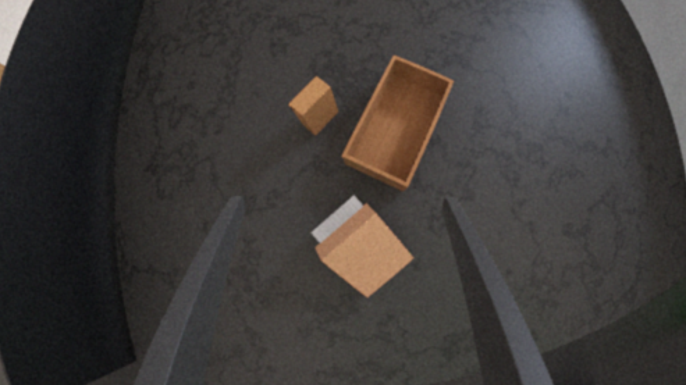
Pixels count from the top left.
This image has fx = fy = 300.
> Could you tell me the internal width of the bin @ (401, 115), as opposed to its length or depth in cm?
7.5
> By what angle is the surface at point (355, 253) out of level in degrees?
39
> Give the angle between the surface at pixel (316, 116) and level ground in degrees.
90
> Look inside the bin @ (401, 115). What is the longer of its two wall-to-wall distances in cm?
14.1
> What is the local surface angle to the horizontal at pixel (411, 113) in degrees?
0
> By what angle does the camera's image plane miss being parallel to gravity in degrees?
81
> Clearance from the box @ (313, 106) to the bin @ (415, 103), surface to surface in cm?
4.2
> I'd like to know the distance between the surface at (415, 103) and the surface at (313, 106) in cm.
14.6
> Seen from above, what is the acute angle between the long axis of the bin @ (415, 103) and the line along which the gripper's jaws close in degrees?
64
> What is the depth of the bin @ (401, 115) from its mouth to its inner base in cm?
4.4
